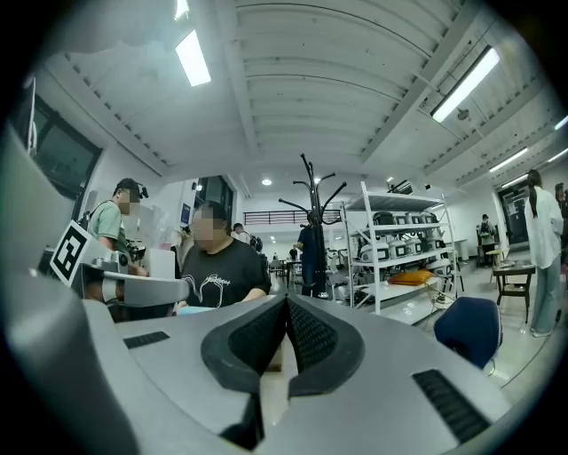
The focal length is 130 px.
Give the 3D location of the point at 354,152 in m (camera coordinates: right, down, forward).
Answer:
(1.252, -1.373, 2.111)

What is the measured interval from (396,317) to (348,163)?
2637mm

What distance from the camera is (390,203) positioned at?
168.6cm

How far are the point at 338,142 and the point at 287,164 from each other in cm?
94.6

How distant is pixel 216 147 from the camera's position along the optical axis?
72.41 inches

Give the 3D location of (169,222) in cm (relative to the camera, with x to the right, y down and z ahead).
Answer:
(-243.9, -10.0, 227.1)

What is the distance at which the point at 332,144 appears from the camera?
6.464 feet

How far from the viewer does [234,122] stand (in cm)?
145.0

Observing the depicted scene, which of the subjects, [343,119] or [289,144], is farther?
[289,144]

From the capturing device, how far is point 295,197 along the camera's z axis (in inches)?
205.13

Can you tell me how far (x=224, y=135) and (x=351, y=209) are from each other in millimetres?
2263

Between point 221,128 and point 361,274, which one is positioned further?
point 361,274

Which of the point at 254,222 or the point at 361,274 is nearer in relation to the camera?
the point at 361,274

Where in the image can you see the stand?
[313,232]

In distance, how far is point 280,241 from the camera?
513.7 centimetres

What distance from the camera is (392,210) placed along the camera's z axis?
6.609ft

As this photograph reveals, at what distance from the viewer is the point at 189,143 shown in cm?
163.9

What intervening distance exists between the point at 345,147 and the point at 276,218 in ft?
12.20
